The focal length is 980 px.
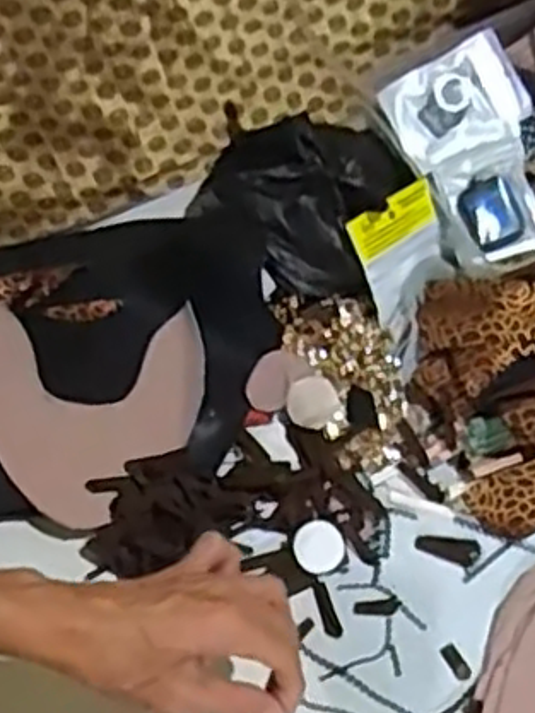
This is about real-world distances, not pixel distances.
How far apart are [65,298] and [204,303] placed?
0.104 meters

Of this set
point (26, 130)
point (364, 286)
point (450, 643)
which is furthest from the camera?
point (26, 130)

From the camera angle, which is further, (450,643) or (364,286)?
(364,286)

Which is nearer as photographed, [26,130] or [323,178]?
[323,178]

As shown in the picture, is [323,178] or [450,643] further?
[323,178]

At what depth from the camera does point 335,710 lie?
0.622 m

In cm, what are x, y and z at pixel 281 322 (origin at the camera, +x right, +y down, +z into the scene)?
(1.0, -2.2, 71.6)

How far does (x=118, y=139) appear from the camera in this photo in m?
0.854

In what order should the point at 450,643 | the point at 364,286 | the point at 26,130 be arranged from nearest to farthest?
the point at 450,643 → the point at 364,286 → the point at 26,130

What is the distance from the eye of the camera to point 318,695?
0.629 metres

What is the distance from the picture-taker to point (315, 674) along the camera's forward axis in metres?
0.635

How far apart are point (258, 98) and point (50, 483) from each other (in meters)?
0.404

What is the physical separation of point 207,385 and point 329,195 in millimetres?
159

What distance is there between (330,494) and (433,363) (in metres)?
0.117

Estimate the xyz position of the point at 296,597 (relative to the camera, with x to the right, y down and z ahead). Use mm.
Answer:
(20, 166, 659)

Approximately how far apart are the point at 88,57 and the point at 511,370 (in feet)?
1.294

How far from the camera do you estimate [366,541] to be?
2.224 ft

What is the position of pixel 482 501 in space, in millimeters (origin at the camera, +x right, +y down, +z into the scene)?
(149, 101, 672)

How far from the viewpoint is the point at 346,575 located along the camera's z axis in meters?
0.664

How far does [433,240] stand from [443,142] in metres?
0.082

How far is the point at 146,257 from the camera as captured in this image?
29.42 inches

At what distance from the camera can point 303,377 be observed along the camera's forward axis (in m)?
0.709

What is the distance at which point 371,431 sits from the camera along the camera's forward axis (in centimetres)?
69.9
